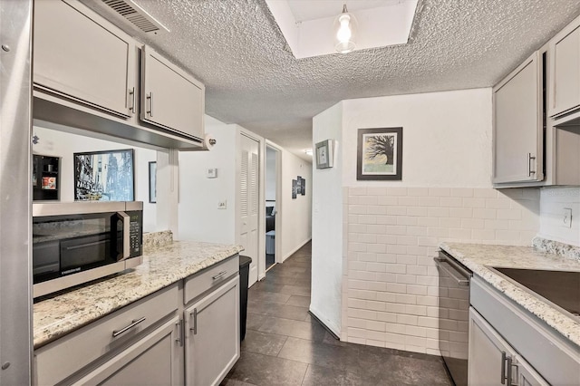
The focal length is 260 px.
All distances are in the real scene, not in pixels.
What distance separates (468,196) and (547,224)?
512 millimetres

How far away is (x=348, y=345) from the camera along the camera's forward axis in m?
2.28

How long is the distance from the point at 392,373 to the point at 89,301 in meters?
2.00

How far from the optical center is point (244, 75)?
188cm

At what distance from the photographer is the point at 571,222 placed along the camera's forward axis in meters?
1.65

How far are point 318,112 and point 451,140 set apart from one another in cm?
127

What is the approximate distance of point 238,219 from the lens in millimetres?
3238

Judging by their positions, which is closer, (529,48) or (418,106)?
(529,48)

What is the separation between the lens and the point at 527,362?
1022 mm

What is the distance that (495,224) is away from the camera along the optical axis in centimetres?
206

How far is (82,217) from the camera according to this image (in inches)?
41.1

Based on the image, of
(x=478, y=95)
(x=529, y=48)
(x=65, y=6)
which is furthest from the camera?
(x=478, y=95)

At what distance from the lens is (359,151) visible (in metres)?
2.32

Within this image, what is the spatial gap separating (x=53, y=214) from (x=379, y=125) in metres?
2.21

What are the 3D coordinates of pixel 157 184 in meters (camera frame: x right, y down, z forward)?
(-1.05, -0.07, 2.07)

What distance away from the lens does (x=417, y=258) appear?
2.20m

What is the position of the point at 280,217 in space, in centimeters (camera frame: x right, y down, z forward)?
(-17, 43, 464)

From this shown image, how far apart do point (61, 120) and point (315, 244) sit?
2.29 m

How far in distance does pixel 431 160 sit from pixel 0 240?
2.44 m

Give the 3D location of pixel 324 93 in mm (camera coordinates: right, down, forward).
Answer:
(296, -841, 2225)

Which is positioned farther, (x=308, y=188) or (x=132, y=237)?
(x=308, y=188)

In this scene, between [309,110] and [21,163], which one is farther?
[309,110]

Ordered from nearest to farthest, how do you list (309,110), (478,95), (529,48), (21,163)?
(21,163) < (529,48) < (478,95) < (309,110)
